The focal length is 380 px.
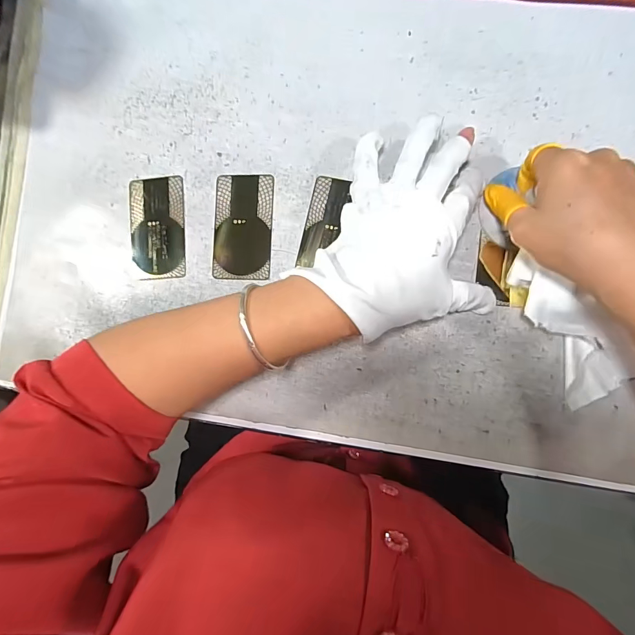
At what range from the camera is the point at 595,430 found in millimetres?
273

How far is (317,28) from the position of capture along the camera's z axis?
1.019ft

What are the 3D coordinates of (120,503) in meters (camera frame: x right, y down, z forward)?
(-0.113, 0.106, 0.220)

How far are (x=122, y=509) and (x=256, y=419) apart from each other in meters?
0.113

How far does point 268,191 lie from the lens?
31.3 centimetres

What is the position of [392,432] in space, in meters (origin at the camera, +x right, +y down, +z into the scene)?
(0.057, 0.088, 0.294)

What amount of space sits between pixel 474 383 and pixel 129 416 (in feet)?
0.781

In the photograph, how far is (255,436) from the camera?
44.1 cm

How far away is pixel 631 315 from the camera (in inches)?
8.30

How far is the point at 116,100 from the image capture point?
13.24 inches

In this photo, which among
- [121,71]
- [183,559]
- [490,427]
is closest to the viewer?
[183,559]

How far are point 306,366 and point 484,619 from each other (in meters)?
0.184

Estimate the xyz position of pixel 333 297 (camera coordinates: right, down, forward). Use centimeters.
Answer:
(0.9, -1.2, 23.1)

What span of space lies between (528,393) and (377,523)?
155mm

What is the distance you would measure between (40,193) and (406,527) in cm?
39.8

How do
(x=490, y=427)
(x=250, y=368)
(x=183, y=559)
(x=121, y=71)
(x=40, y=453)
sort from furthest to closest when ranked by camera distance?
(x=121, y=71), (x=490, y=427), (x=250, y=368), (x=40, y=453), (x=183, y=559)

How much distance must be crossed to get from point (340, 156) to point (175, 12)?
0.197m

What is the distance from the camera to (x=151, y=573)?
165mm

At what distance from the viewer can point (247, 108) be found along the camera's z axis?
0.318 metres

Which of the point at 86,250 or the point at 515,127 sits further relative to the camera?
the point at 86,250

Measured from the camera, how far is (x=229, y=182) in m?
0.319

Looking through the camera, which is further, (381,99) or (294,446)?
(294,446)

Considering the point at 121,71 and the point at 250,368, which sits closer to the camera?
the point at 250,368
